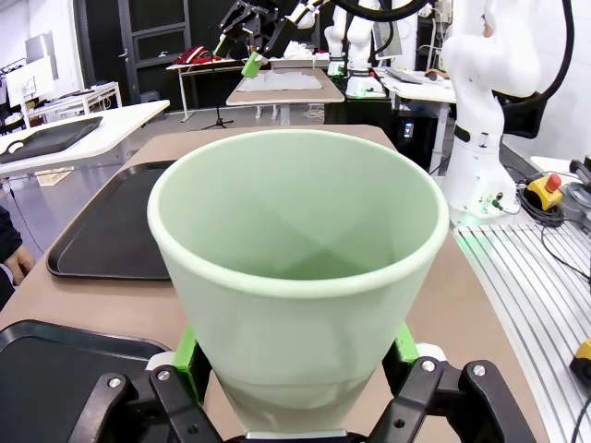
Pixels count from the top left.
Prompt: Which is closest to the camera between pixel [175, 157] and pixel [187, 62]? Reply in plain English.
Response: The nearer to the camera, of pixel [175, 157] and pixel [187, 62], is pixel [175, 157].

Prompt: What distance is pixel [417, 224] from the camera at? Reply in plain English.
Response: Pixel [417, 224] is at a depth of 9.7 cm.

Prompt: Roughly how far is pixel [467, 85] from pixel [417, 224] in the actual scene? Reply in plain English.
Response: Taking depth into account, pixel [467, 85] and pixel [417, 224] are 67.3 cm apart.

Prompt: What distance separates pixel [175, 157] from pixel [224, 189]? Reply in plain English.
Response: Between pixel [175, 157] and pixel [224, 189], the distance is 63.2 cm.

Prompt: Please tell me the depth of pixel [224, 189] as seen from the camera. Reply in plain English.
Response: In camera coordinates, pixel [224, 189] has a depth of 11.6 cm.

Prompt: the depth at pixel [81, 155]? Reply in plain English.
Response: The distance between the lens and pixel [81, 155] is 80.1 cm.

